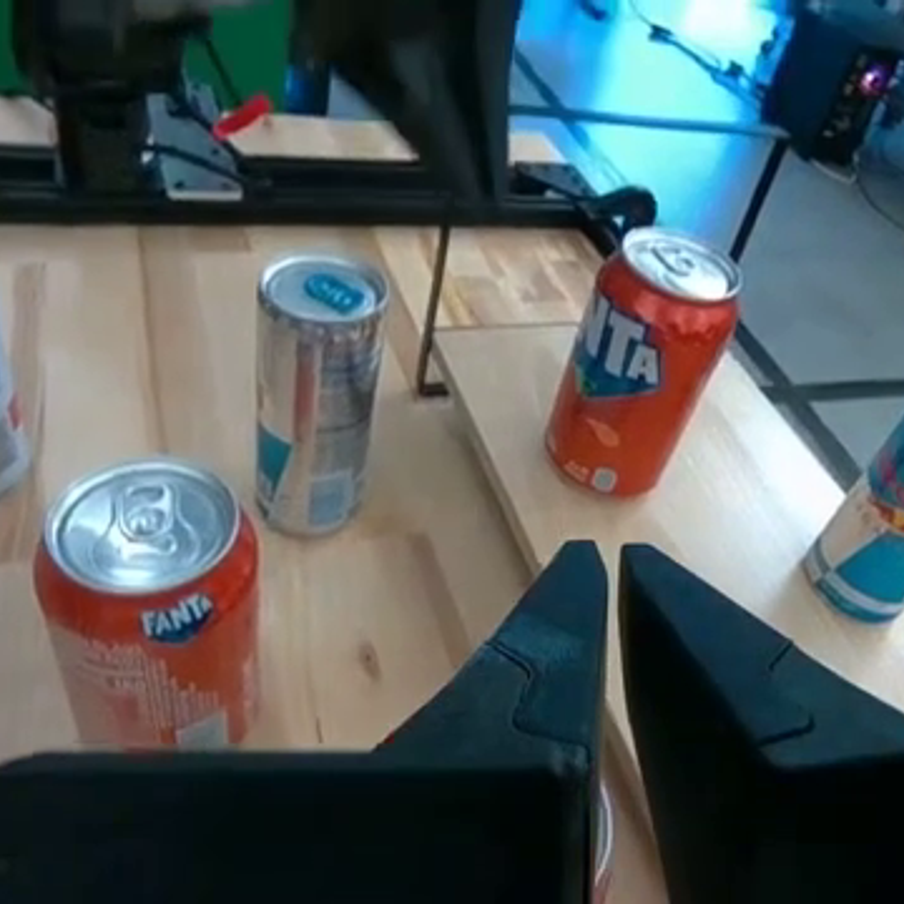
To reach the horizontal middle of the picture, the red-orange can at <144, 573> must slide right.
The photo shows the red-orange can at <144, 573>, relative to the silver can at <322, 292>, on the left.
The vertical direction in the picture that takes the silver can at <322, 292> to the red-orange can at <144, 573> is down.
